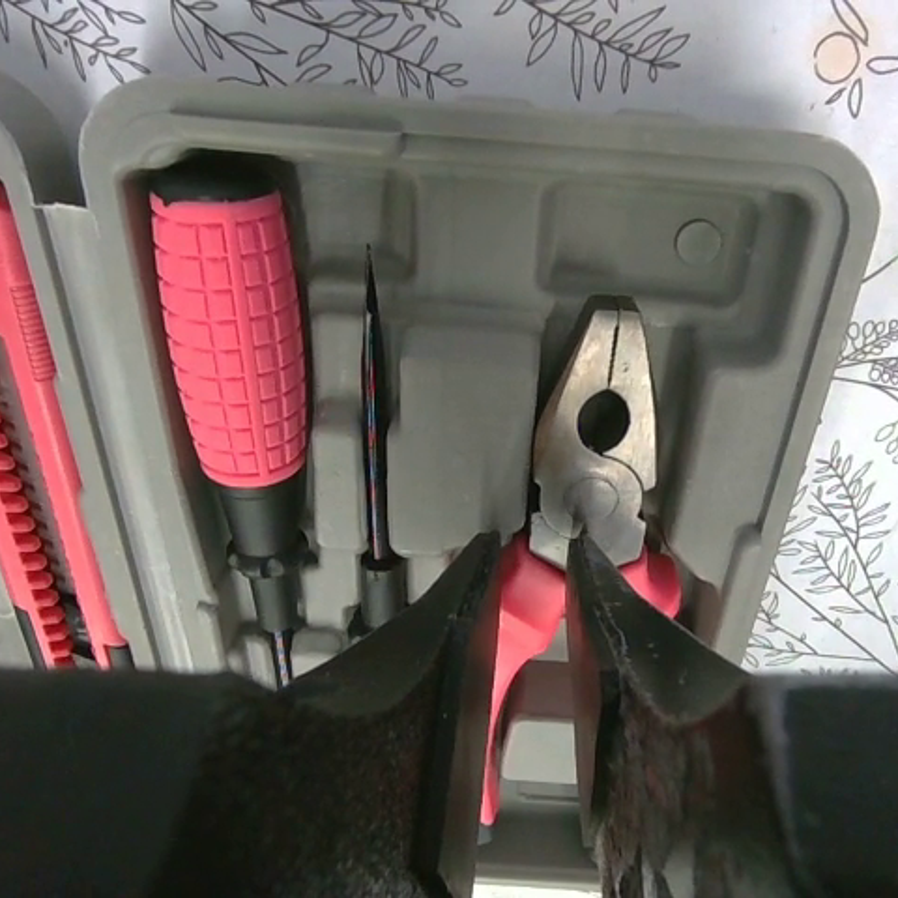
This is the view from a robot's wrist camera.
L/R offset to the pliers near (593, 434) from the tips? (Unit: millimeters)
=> right: 11
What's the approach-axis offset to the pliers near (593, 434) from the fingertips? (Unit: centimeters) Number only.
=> 1.0
